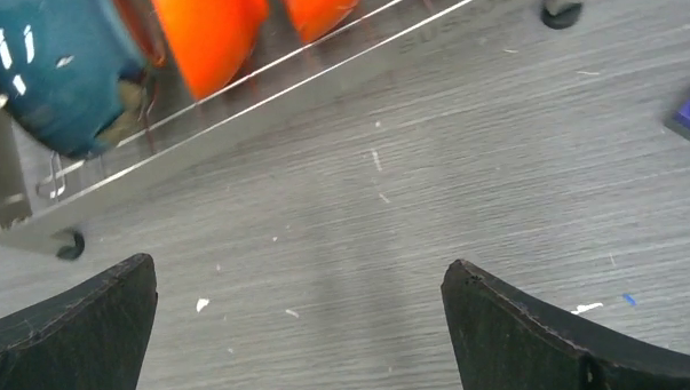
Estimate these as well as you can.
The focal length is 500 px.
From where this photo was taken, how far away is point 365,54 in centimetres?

It's about 26.4 centimetres away.

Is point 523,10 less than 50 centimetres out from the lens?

yes

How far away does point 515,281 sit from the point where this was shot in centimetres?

Estimated at 29.6 centimetres.

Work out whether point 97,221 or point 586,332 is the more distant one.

Point 97,221, it's more distant.

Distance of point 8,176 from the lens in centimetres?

It's roughly 31.2 centimetres from the lens.

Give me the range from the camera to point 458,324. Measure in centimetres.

13.7 centimetres, roughly.

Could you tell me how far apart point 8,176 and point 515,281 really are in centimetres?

It comes to 33.0 centimetres.

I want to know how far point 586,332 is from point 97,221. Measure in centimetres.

35.6 centimetres or so.

